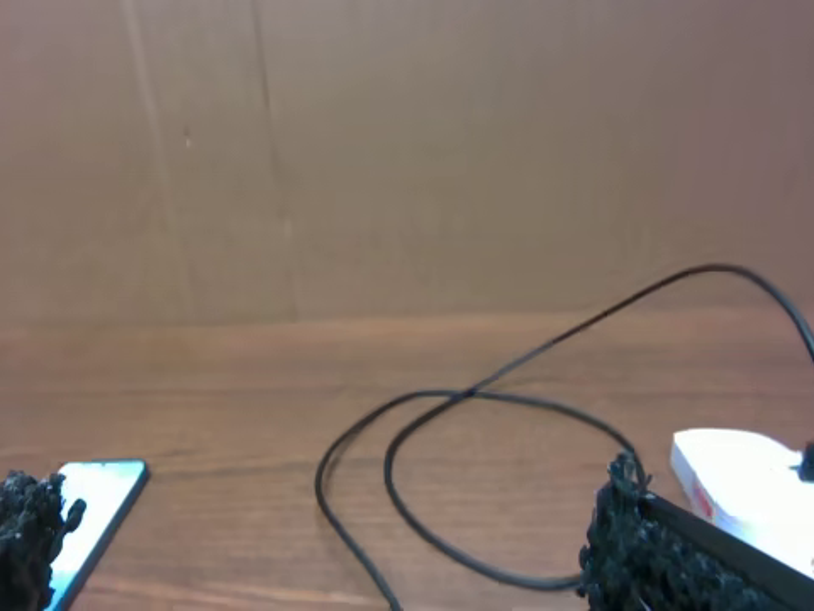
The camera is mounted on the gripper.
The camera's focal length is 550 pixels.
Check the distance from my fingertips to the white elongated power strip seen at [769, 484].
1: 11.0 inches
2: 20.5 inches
1
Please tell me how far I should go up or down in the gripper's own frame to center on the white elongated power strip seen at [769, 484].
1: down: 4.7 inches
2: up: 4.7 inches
1
